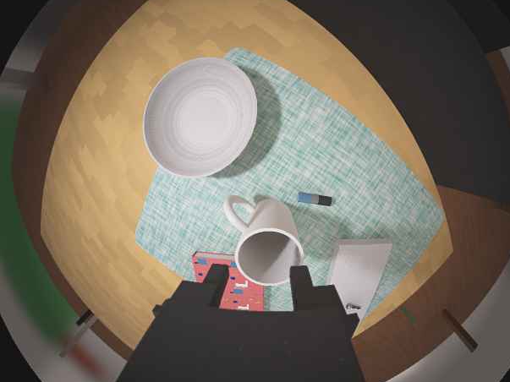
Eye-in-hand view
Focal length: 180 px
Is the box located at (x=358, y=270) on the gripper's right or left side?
For the box located at (x=358, y=270), it's right.
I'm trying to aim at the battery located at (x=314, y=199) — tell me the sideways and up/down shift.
Move the gripper 0.068 meters to the right and 0.016 meters up.
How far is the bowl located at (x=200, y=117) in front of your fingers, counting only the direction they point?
0.156 meters more.
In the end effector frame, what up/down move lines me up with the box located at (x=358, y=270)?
A correction of 0.110 meters down.
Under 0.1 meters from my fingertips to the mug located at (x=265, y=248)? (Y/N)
N
